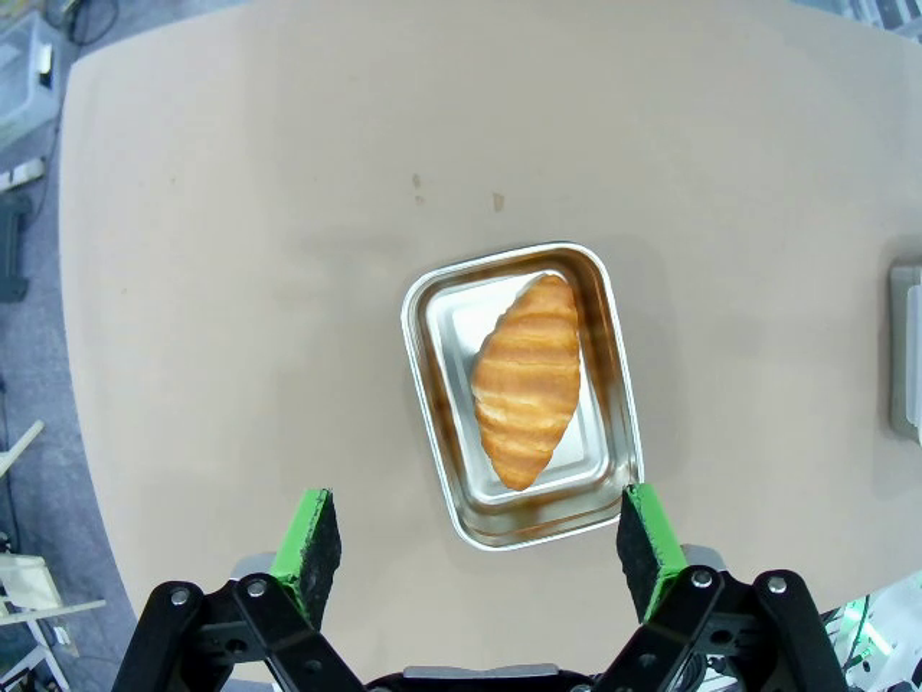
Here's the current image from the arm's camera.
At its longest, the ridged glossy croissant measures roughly 135 millimeters.
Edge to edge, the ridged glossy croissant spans 70 millimeters.
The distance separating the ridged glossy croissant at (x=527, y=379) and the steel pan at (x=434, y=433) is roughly 73 millimeters.
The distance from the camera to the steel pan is 342 millimeters.
